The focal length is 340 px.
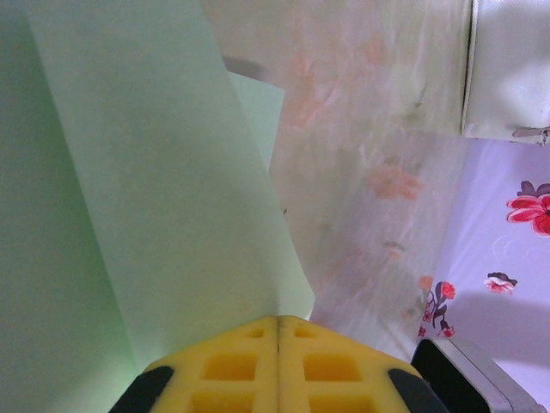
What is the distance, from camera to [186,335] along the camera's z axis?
0.077 m

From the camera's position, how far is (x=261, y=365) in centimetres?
6.6

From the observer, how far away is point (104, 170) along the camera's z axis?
68 millimetres

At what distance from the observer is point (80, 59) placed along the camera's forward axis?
0.061 m

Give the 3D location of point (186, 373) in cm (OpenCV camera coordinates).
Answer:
(-1.6, 3.1, 6.2)

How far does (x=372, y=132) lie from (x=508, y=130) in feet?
1.018

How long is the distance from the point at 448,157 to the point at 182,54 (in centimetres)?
41.1

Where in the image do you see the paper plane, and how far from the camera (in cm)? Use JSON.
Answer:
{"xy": [164, 172], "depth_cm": 7.2}

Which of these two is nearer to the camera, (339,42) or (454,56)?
(339,42)

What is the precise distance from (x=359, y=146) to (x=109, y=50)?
5.57 inches

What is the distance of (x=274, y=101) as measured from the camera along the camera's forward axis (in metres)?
0.112

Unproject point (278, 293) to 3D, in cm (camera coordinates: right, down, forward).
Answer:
(0.1, 2.3, 9.0)

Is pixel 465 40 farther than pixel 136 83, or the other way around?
pixel 465 40

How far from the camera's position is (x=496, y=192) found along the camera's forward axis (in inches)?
22.91

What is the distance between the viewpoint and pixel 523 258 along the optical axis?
0.556m

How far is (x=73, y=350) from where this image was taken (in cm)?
7.7

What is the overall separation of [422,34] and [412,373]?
0.231 meters

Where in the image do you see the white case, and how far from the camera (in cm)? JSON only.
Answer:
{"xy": [507, 70], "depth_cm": 34.9}

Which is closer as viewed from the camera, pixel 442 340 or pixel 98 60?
pixel 98 60
